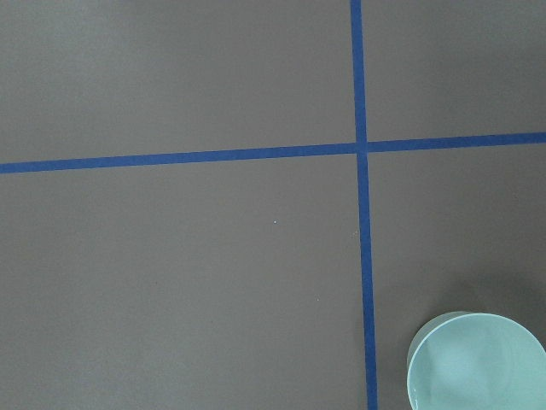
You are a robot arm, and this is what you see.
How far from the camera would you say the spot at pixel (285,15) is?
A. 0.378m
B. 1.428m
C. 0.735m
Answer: A
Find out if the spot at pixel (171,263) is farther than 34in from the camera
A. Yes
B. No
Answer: B
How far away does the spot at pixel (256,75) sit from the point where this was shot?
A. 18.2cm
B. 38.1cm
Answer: B
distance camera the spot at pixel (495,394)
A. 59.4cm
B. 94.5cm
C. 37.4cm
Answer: C
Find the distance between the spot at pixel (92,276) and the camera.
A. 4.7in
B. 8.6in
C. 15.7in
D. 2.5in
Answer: C
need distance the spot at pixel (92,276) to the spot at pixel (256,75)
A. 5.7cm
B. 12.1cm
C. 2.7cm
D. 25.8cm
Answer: D
